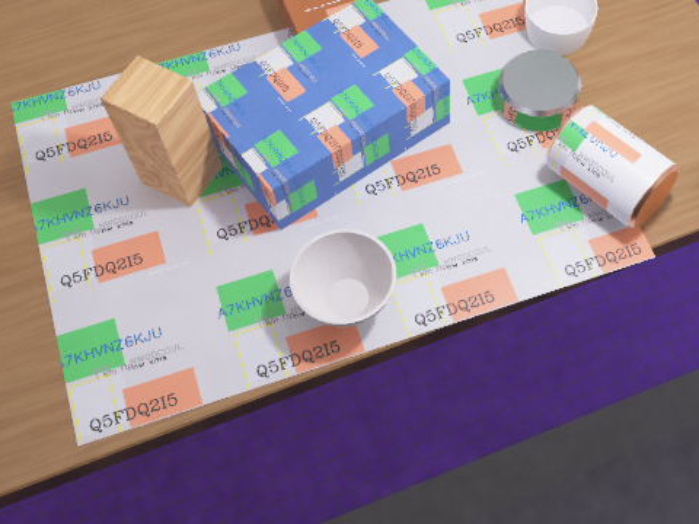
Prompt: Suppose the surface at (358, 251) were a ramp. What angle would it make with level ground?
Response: 63 degrees

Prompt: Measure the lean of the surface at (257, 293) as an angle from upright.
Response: 90 degrees

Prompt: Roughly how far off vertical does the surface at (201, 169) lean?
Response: 0 degrees

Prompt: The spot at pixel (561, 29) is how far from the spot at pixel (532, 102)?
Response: 129mm

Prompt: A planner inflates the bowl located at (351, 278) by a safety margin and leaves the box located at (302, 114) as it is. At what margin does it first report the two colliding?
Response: 53mm

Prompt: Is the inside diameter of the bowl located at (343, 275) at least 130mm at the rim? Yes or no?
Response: No

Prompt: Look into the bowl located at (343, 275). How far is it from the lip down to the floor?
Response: 46mm

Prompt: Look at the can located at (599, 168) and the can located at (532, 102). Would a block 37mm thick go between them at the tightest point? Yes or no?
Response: No

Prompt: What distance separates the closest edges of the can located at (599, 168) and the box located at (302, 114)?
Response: 114mm

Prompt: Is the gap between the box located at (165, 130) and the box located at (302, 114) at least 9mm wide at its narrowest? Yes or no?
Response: No

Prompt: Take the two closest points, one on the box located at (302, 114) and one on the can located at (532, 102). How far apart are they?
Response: 54mm

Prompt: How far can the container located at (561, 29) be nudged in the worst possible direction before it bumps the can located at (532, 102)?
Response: 16mm

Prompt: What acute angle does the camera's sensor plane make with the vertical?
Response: 62 degrees

